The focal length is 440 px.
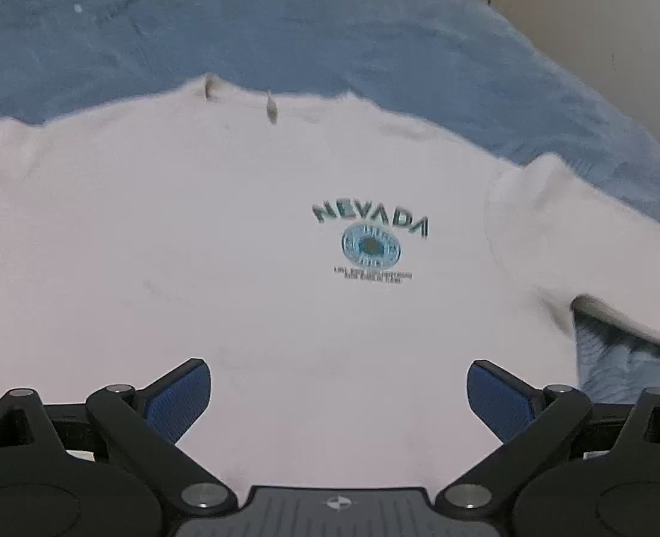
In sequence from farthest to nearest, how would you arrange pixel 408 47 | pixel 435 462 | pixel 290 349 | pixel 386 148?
pixel 408 47, pixel 386 148, pixel 290 349, pixel 435 462

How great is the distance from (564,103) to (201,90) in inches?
17.66

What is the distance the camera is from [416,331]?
26.0cm

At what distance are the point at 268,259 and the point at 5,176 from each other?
0.817 feet

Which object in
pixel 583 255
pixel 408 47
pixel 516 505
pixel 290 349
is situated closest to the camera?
pixel 516 505

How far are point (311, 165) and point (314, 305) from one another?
0.13 meters

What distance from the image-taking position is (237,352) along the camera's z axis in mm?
238

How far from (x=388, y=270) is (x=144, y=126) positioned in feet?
0.84

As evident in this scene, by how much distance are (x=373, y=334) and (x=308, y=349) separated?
0.125ft

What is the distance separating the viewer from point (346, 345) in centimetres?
24.9

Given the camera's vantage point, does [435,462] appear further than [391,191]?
No

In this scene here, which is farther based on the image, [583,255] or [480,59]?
[480,59]

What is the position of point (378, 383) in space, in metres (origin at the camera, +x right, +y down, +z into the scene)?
(0.026, 0.061, 0.235)

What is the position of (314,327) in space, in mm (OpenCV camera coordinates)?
(-9, 33, 254)

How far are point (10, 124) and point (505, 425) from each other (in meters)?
0.47

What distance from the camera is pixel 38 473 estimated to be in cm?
5.4

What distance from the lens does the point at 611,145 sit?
17.65 inches

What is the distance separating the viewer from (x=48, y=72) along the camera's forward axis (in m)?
0.46

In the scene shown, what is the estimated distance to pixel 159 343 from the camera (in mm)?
235

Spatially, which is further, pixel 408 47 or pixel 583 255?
pixel 408 47

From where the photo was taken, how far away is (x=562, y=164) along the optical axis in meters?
0.38

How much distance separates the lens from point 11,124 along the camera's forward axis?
346 millimetres

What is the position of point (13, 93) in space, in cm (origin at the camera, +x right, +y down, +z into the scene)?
(-38.2, -20.8, 41.8)
